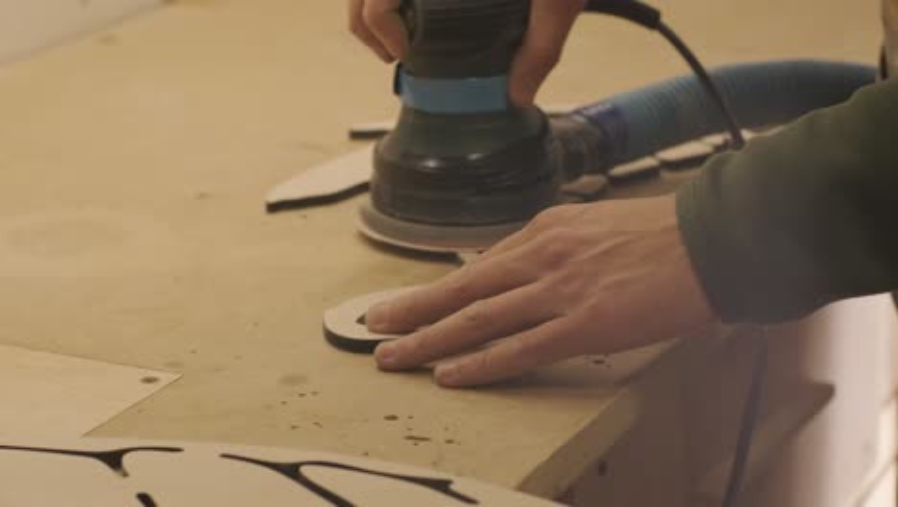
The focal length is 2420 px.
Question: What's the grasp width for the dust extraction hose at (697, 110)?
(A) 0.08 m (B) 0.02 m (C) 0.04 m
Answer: (C) 0.04 m

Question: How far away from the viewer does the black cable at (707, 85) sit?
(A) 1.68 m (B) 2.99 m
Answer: (A) 1.68 m

